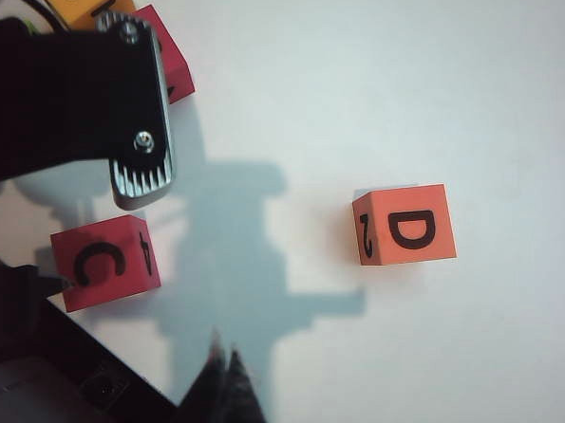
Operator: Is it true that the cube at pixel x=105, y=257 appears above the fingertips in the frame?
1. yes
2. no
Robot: 1
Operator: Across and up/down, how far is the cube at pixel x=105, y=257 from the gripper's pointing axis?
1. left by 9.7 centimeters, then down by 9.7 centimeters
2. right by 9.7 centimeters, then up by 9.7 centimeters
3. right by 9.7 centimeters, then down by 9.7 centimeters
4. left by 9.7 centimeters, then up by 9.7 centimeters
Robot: 1
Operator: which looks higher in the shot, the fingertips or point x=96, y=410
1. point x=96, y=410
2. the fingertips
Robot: 2
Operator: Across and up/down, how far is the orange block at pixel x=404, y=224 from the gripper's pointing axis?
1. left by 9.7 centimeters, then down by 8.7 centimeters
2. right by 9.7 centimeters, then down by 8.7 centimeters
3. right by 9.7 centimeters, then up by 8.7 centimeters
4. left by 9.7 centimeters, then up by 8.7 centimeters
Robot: 2
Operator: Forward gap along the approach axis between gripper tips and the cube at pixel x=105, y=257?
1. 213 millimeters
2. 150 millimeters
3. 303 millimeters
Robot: 2
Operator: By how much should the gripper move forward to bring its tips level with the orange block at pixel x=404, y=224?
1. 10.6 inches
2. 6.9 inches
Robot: 2
